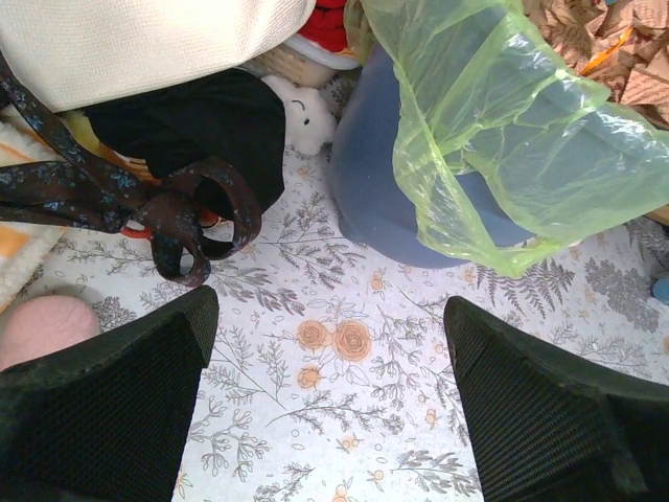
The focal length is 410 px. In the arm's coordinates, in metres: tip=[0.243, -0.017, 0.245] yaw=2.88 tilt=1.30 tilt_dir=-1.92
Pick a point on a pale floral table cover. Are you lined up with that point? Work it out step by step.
Pale floral table cover: pixel (328, 403)
Where the gripper would land if it went straight down: (241, 367)
Offset right in the picture: about 0.081 m
Offset up in the picture: about -0.026 m
Picture right, in the arm's axes = (cos(yaw), sin(yaw)) = (cos(2.88), sin(2.88)) = (-0.966, 0.259)
Picture up, in the arm's axes = (-sin(yaw), cos(yaw)) = (-0.259, -0.966)
Move = offset right * picture right + offset up * picture up = 0.081 * (-0.966, 0.259) + (-0.026) * (-0.259, -0.966) = (-0.072, 0.046) m
Goal = tip + move = (0.243, -0.017) + (-0.072, 0.046) = (0.171, 0.029) m
Distance to move = sqrt((-0.072)^2 + 0.046^2) = 0.085 m
Lined up (within 0.02 m)? 0.085 >= 0.02, so no
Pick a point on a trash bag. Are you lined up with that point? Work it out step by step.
Trash bag: pixel (572, 164)
Where the gripper would land if it went straight down: (241, 367)
Offset right in the picture: about 0.115 m
Offset up in the picture: about 0.076 m
Picture right, in the arm's axes = (cos(yaw), sin(yaw)) = (cos(2.88), sin(2.88)) = (-0.966, 0.259)
Picture up, in the arm's axes = (-sin(yaw), cos(yaw)) = (-0.259, -0.966)
Move = offset right * picture right + offset up * picture up = 0.115 * (-0.966, 0.259) + 0.076 * (-0.259, -0.966) = (-0.131, -0.044) m
Goal = tip + move = (0.243, -0.017) + (-0.131, -0.044) = (0.112, -0.061) m
Distance to move = sqrt((-0.131)^2 + (-0.044)^2) = 0.138 m
Lined up (within 0.02 m)? 0.138 >= 0.02, so no
